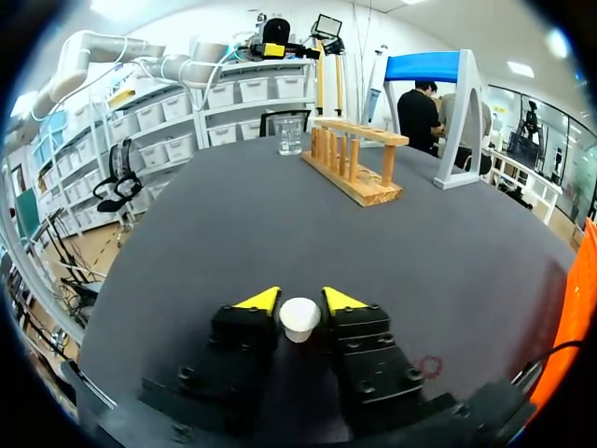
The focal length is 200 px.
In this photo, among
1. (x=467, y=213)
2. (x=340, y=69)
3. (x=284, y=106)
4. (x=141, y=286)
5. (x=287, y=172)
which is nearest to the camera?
(x=141, y=286)

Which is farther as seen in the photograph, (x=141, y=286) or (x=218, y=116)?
(x=218, y=116)

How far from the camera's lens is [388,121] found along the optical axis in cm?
218.6

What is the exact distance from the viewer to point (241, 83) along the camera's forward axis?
1.446 m

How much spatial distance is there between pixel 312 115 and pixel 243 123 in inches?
30.78

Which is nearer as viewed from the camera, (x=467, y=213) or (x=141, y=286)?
(x=141, y=286)

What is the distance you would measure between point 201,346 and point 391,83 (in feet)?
2.093

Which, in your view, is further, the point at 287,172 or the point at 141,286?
the point at 287,172

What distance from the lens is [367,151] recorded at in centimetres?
46.4

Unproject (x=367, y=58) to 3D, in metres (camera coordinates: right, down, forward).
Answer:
(0.899, -2.232, 1.953)

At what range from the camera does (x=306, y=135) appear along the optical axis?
0.699 metres

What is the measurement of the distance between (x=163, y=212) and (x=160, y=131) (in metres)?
2.298

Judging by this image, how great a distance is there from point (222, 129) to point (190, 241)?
179.4 cm

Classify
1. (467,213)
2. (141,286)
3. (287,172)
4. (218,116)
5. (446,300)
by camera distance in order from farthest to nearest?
(218,116) > (287,172) > (467,213) > (141,286) > (446,300)

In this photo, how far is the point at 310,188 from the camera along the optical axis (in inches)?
11.22

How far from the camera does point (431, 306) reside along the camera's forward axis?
109 millimetres

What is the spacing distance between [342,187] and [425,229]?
0.129 metres

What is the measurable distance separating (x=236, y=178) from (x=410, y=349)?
355mm

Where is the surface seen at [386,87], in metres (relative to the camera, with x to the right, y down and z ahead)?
(0.238, -0.371, 0.428)

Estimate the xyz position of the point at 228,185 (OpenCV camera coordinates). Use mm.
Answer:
(-129, -58, 321)

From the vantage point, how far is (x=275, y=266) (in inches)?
6.25

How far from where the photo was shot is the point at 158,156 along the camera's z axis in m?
1.519

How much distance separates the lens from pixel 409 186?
0.278m
